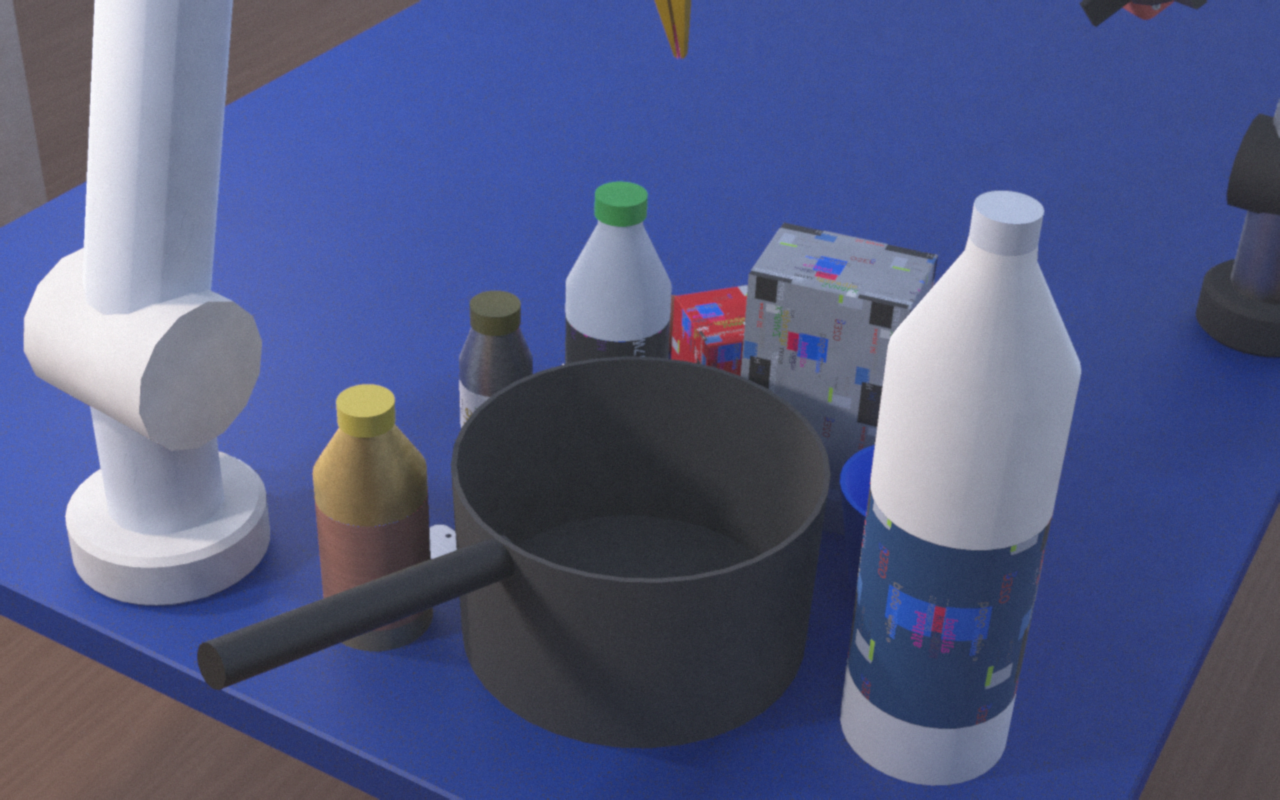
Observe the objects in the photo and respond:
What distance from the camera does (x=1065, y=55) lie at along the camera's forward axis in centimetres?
170.1

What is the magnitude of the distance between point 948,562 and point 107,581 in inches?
18.66

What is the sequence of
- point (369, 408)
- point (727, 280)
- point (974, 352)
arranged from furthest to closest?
point (727, 280)
point (369, 408)
point (974, 352)

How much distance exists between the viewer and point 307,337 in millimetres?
1259

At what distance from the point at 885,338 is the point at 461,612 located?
279mm

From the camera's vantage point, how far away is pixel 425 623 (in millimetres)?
1010

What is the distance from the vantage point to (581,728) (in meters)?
0.941

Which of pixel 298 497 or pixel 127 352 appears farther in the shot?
pixel 298 497

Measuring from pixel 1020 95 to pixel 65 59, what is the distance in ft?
6.666

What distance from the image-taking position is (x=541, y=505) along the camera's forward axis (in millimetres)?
1072

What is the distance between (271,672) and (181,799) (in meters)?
0.833

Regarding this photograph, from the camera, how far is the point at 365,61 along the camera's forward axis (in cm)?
164.0

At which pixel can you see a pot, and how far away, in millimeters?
[616, 509], 1095 millimeters

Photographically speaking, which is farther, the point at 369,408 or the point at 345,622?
the point at 369,408

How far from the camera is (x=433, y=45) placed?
5.493 feet

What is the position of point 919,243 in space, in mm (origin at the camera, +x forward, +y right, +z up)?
(1396, 215, 120)

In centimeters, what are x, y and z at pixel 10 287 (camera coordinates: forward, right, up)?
(130.1, -45.1, 8.1)

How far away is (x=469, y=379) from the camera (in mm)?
1072
